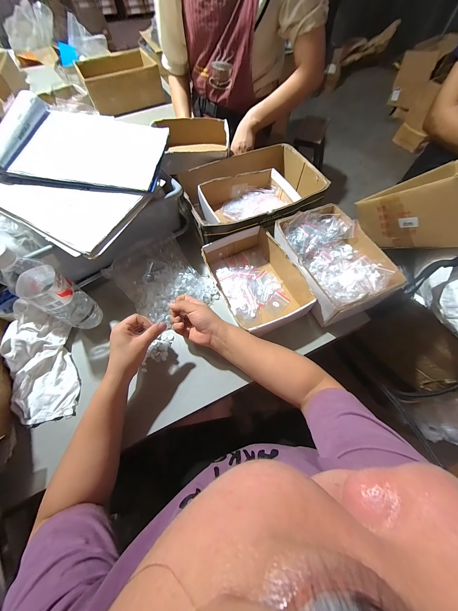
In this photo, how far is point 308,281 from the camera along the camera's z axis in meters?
0.432

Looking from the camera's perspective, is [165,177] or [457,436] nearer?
[165,177]

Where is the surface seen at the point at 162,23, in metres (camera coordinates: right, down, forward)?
(-0.194, -0.827, 0.615)

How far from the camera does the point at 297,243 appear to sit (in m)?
0.493

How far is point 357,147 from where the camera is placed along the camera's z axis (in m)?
1.911

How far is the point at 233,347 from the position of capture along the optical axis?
385 mm

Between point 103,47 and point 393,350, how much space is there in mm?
1771

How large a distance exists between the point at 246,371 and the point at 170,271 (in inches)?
11.19

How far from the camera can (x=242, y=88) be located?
66.5 cm

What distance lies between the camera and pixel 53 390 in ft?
1.358

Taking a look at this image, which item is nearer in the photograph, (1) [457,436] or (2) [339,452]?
(2) [339,452]

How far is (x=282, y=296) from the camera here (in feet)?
1.641

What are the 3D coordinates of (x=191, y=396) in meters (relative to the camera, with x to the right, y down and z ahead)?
(-0.073, 0.179, 0.412)

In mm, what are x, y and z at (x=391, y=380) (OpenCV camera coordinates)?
(472, 218, 609)

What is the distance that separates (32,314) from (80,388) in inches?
7.25

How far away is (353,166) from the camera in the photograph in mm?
1977

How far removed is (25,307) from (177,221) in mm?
373

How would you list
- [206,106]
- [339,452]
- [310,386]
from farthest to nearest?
[206,106], [310,386], [339,452]

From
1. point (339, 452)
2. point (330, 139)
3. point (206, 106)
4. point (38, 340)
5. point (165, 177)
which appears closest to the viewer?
point (339, 452)

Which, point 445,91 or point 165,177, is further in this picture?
point 445,91

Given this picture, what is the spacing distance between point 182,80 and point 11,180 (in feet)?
2.235

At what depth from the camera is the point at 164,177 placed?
1.584 ft

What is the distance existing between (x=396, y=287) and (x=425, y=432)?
59.3cm
